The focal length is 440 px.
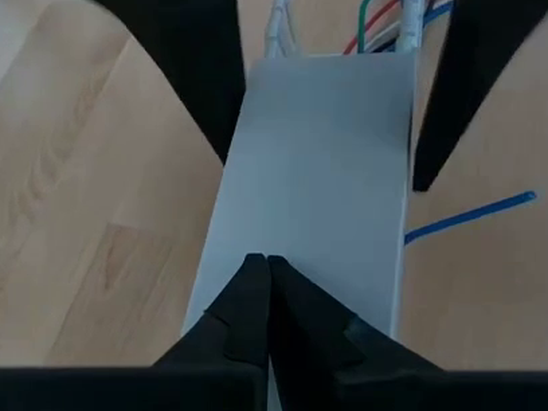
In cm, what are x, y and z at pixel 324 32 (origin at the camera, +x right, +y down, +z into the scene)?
(2.4, -8.4, 21.5)

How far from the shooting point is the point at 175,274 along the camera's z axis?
0.606ft

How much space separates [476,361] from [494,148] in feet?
0.26

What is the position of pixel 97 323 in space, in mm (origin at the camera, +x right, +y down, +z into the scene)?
(-78, 52, 184)

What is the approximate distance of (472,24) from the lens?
0.09m

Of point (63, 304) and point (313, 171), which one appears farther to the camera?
point (63, 304)

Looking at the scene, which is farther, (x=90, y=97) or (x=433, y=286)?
(x=90, y=97)

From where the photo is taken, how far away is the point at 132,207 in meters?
0.20

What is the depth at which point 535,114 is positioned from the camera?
17.7 cm

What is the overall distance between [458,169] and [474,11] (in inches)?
3.63

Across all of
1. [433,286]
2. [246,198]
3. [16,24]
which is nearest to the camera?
[246,198]

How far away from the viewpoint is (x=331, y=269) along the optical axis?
0.10 meters

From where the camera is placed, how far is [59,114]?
9.14 inches

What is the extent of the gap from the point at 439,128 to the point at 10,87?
247 mm

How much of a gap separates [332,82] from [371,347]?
8.0 centimetres

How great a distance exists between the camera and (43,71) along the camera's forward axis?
0.804ft

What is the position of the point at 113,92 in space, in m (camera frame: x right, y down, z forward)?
(-0.088, -0.062, 0.230)

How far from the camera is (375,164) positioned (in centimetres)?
11.5

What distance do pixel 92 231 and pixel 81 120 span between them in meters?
0.07

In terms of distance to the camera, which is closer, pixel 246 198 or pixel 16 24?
pixel 246 198

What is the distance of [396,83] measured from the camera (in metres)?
0.12

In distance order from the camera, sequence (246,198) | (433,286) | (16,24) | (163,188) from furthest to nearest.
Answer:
(16,24) → (163,188) → (433,286) → (246,198)

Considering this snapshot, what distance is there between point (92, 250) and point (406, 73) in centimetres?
15.5
